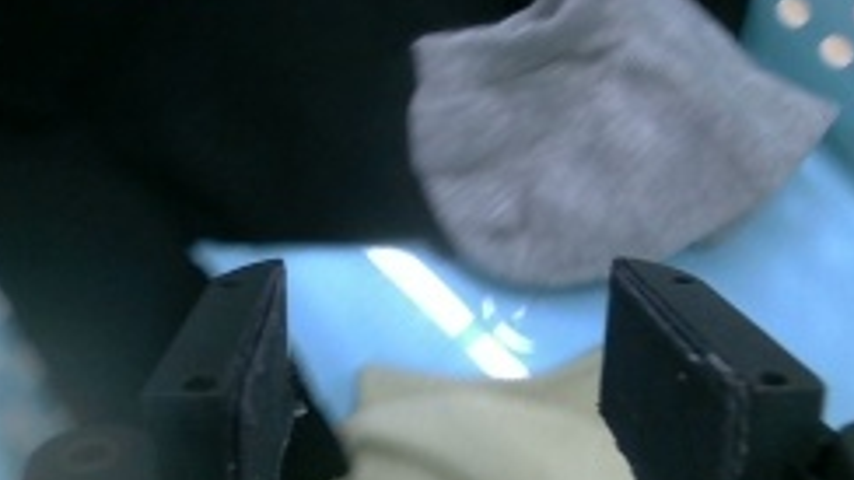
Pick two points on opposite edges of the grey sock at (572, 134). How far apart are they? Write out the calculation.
Physical span ≈ 7.9 cm
Opposite edges: (460, 249), (698, 7)
Span in the image = sqrt((698 - 460)^2 + (249 - 7)^2) = 339 px
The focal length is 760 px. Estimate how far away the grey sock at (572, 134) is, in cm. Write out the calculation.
Distance = focal length * physical span / span in the image = 760 * 7.9 / 339 = 17.7 cm
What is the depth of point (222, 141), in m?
0.202
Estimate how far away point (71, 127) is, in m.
0.196
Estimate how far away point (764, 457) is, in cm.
7.1
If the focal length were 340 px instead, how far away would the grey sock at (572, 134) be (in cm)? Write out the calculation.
Distance = focal length * physical span / span in the image = 340 * 7.9 / 339 = 7.9 cm
